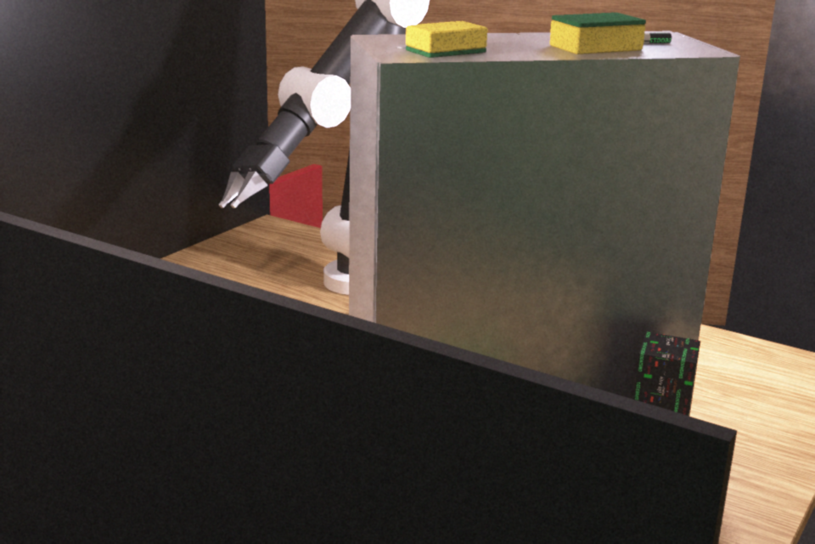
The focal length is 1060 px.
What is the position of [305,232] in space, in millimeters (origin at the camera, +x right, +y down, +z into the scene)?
(-231, -89, 2382)

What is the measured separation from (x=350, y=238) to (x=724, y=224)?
2.781 metres

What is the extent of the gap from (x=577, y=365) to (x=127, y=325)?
2.172 feet

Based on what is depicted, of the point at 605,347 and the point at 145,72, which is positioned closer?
the point at 605,347

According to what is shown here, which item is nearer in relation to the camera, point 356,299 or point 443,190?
point 443,190

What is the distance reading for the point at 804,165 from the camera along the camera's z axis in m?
3.434

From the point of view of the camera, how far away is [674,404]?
144.3 centimetres

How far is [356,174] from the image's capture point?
1462 millimetres

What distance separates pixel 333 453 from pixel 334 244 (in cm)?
105.2

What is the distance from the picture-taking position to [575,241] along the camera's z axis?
143.2cm

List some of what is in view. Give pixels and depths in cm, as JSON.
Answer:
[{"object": "battery", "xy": [657, 38], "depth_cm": 145.2}]

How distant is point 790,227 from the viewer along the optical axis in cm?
352.0

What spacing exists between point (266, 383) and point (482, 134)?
471 mm

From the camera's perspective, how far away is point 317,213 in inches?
129.55

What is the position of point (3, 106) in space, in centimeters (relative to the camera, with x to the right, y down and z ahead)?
(-68.7, -28.1, 179.8)

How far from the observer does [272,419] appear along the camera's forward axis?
1.065 metres

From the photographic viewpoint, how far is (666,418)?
82.9 centimetres

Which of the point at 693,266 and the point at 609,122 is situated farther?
the point at 693,266
